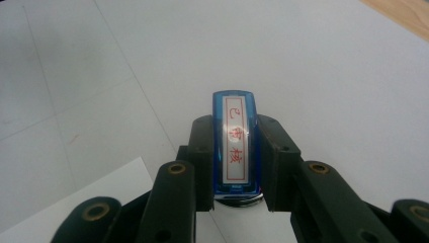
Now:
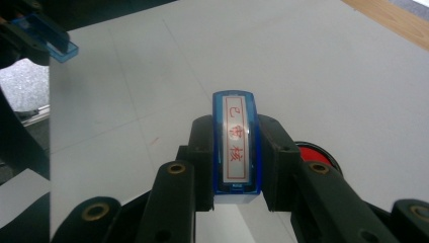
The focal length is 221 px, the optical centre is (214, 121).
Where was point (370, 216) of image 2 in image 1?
on the gripper
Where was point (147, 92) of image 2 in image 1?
[67, 81]
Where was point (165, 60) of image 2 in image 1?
[91, 41]
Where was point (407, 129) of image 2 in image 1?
[351, 103]
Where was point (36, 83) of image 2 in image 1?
out of view
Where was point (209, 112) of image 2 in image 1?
[139, 100]
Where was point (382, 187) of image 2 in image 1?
hidden
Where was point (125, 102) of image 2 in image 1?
[41, 95]
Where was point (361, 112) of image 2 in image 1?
[305, 88]
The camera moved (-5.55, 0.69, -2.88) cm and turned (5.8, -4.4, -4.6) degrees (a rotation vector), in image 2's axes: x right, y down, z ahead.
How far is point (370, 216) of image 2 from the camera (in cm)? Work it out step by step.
In image 1: it moves with the camera, so can't triangulate
Depth by eye ≈ 5.1 cm
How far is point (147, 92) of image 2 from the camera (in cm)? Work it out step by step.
In image 1: (67, 81)
Lens distortion: small
With the camera's turn undone = (67, 81) rotated by (-5.8, 4.4, 4.6) degrees = (95, 95)
Shift in x = 95 − 147 = -52 px
Pixels from centre = 95 − 214 = -119 px
Depth = (focal length × move right − pixels from centre × move ahead) ÷ shift = (221 × (-5.55) − (-119) × (-2.88)) ÷ (-52) = (-1226.55 − 342.72) ÷ (-52) = -1569.27 ÷ (-52) = 30.2 cm
